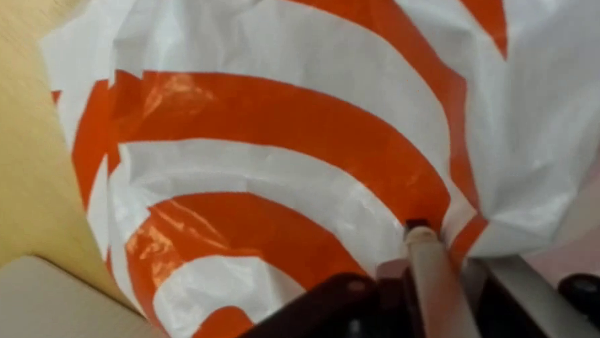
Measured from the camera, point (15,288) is 327 millimetres away.
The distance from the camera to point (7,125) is 340 millimetres.
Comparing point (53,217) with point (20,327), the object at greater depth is point (53,217).
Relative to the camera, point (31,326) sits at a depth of 309 millimetres.
